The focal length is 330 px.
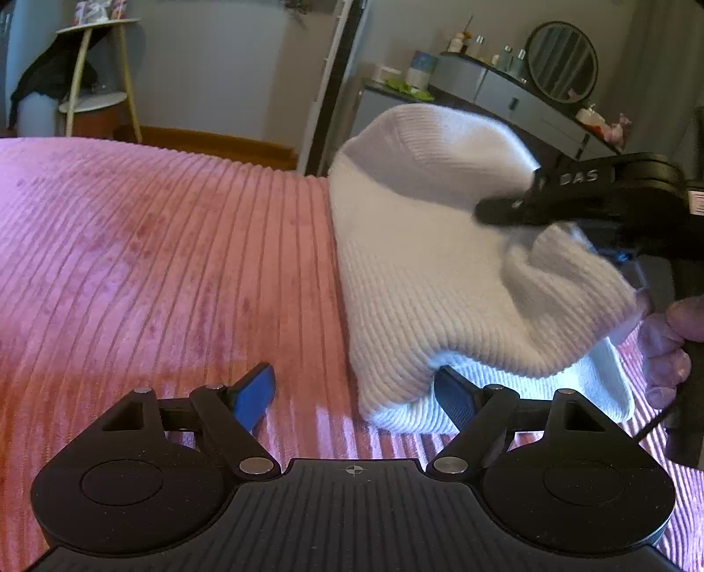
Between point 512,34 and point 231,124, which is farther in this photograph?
point 231,124

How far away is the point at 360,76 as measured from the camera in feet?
4.083

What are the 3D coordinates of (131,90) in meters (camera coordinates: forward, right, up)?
(1.186, -1.163, 1.038)

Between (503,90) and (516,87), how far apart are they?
5.9 cm

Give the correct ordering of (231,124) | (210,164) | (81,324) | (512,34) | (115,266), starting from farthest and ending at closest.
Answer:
(231,124), (512,34), (210,164), (115,266), (81,324)

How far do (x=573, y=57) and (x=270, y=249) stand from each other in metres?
1.768

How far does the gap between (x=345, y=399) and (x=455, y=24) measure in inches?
61.91

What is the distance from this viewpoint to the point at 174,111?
1.381 m

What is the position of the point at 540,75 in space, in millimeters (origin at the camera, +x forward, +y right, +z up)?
(1133, 888, 1016)

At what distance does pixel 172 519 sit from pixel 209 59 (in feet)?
5.894

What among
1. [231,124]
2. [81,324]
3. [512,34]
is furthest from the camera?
[231,124]

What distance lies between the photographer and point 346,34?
0.968 metres

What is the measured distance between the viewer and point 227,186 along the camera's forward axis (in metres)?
0.302

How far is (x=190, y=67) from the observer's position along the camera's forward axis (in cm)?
122.6

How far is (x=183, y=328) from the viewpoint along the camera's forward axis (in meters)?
0.174

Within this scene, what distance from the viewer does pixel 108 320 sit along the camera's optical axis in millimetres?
162

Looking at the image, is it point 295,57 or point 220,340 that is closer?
point 220,340

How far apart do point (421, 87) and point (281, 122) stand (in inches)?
27.93

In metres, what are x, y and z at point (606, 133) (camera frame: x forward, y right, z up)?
(1.101, 1.221, 0.750)

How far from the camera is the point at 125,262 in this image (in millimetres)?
196

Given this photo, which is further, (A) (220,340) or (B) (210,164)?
(B) (210,164)

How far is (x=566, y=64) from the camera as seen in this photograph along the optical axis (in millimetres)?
1060

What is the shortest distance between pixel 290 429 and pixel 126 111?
197.3 cm
